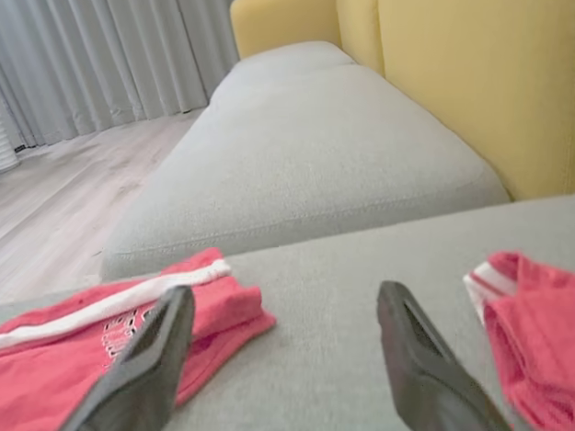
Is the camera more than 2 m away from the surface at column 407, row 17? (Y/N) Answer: N
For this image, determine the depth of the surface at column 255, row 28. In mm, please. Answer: Estimated at 2678 mm.
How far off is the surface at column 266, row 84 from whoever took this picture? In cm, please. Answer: Looks like 138.7 cm.
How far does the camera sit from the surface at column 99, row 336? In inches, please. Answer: The depth is 12.0 in.
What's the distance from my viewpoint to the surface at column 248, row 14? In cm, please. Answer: I'd estimate 265.5 cm.
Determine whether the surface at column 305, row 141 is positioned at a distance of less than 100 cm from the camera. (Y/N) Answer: Y
